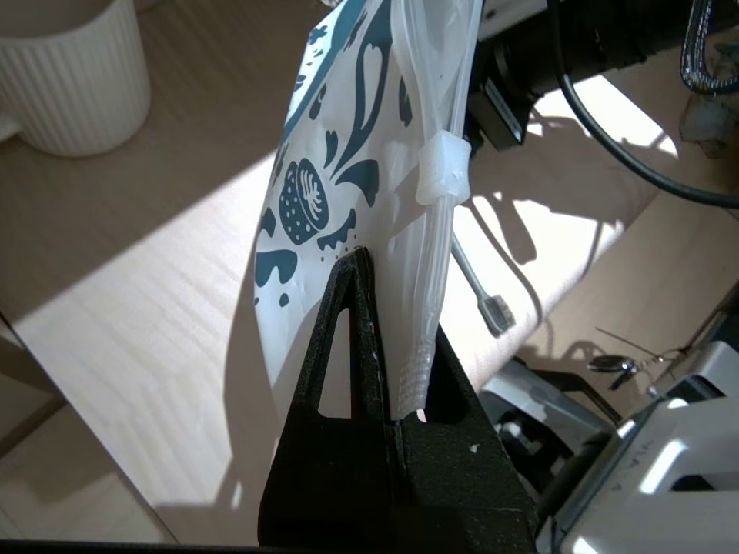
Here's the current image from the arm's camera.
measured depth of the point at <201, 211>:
0.306 m.
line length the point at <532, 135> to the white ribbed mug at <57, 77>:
0.321 m.
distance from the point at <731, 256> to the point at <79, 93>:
1.655 m.
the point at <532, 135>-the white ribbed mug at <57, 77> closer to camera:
The white ribbed mug at <57, 77>.
